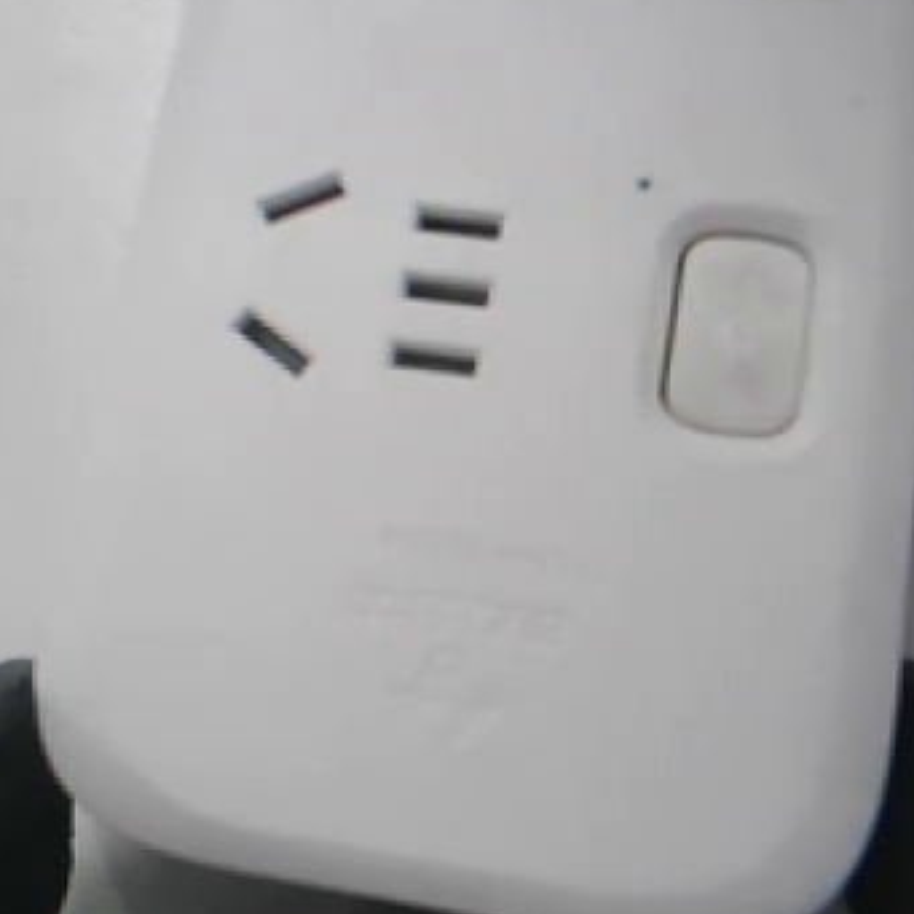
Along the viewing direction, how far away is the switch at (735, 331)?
99 millimeters
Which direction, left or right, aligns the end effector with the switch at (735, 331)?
right
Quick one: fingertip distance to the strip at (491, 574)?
34 millimeters
